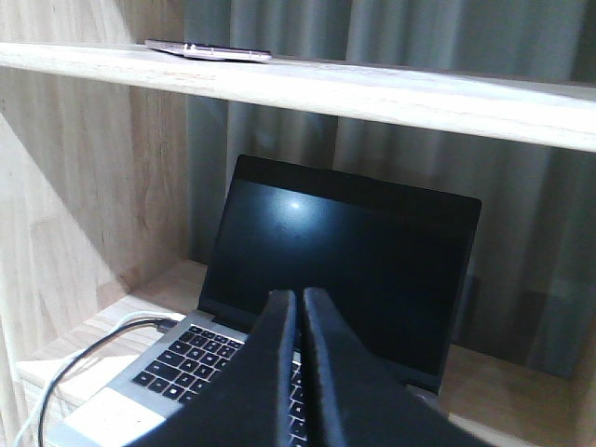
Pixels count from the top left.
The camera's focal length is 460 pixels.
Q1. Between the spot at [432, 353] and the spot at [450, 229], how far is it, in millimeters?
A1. About 137 millimeters apart.

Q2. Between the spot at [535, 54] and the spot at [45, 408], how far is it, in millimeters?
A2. About 657 millimeters apart.

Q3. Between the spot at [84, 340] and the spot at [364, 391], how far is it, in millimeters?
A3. About 558 millimeters apart.

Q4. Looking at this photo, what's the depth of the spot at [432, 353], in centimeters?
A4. Roughly 50.8 centimeters from the viewpoint.

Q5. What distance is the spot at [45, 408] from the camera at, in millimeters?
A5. The camera is 486 millimeters from the spot at [45, 408].

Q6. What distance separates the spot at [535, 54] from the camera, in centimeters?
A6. It's 53.0 centimeters away.

